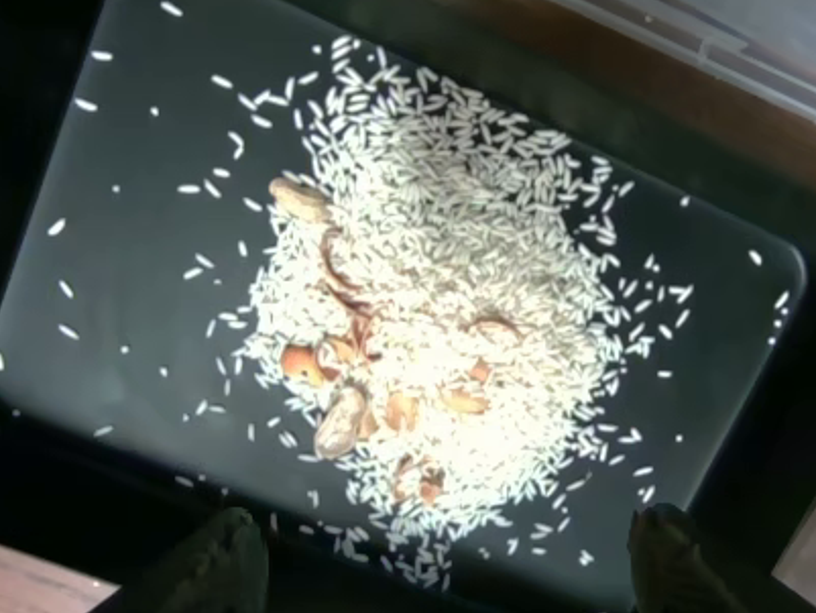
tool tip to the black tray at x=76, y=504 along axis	9 cm.
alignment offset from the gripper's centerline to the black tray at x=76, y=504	Left by 12 cm, down by 8 cm.
